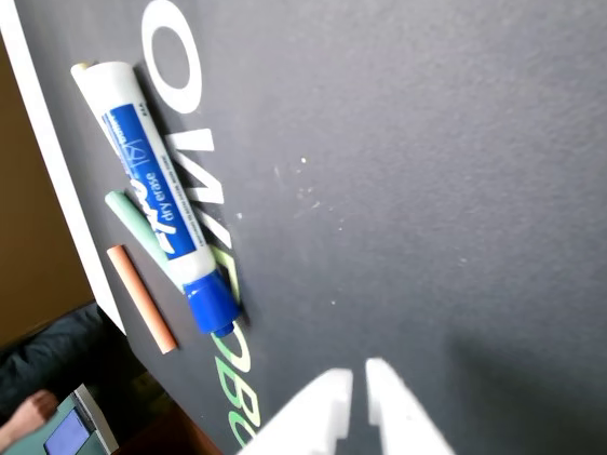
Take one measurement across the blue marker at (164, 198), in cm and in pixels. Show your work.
Real size ≈ 12.1 cm
Opposite edges: (98, 64), (230, 331)
Apparent size = √((230 - 98)² + (331 - 64)²) = 298 px
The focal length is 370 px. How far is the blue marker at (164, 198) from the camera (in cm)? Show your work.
Distance from the camera = focal length × real size / apparent size = 370 × 12.1 / 298 = 15.0 cm
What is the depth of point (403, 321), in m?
0.103
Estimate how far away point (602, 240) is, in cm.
6.5
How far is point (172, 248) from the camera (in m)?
0.153
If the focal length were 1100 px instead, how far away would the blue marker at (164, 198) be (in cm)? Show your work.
Distance from the camera = focal length × real size / apparent size = 1100 × 12.1 / 298 = 44.7 cm
